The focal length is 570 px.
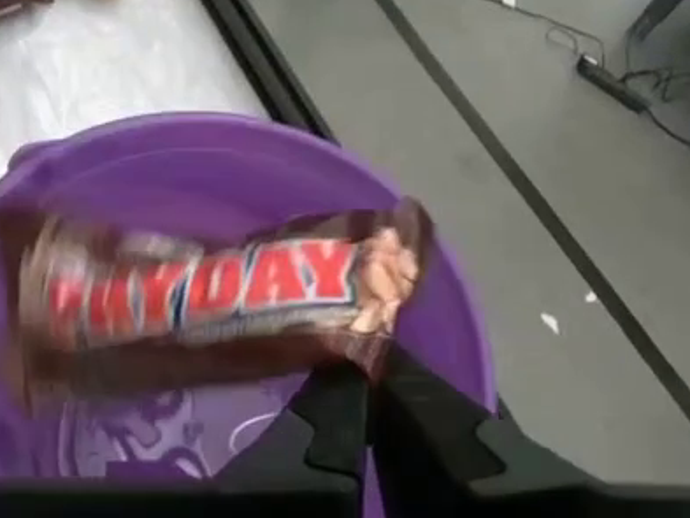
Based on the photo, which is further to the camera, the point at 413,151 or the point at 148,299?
the point at 413,151

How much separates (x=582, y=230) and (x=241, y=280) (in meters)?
1.72

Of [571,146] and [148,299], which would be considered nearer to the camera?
[148,299]

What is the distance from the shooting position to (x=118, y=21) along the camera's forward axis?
0.35 m

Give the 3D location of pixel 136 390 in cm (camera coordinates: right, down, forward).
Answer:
(-4.0, 2.5, 10.8)

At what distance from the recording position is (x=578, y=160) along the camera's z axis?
1.83 meters

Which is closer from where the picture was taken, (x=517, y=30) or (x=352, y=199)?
(x=352, y=199)

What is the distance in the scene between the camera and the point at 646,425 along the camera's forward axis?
54.71 inches

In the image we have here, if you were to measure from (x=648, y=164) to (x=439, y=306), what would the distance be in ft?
6.70

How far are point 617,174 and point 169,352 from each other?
6.529 feet

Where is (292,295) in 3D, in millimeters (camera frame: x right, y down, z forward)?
(-9, 6, 94)

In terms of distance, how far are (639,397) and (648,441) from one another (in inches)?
4.26

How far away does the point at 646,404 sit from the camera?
1.42 metres

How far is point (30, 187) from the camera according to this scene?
0.501 ft

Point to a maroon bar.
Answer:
(201, 294)

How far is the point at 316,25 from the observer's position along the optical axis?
176.5 centimetres

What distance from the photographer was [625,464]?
131.6cm

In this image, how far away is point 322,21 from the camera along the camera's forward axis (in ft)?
5.86
